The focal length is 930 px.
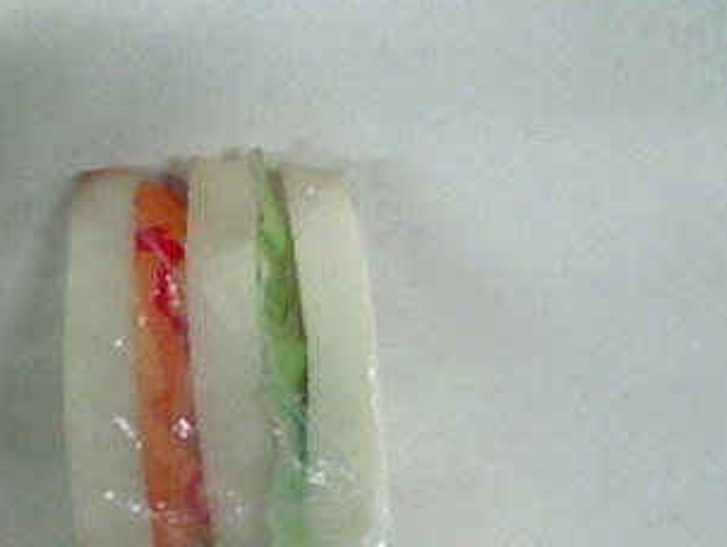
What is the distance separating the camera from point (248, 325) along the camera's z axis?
0.132 m

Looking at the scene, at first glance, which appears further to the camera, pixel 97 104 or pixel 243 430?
pixel 97 104

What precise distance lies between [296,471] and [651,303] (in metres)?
0.096

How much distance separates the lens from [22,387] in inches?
6.56

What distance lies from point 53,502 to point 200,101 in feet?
0.265

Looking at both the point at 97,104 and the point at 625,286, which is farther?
the point at 625,286

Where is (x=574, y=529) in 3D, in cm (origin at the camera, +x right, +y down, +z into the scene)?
(4.7, 5.7, 20.5)

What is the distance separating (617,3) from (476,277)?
0.055 m

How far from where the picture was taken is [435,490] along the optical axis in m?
0.193

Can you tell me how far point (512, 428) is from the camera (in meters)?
0.193

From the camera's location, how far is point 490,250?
181 mm

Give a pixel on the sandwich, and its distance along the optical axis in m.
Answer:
(226, 519), 0.126 m

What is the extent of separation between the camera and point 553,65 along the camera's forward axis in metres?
0.175

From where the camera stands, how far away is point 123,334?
5.24 inches

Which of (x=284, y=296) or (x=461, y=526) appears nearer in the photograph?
(x=284, y=296)

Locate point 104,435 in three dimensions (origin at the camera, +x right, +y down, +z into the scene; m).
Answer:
(-0.037, 0.023, 0.129)

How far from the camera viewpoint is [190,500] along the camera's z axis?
127mm

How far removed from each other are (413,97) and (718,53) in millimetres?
59
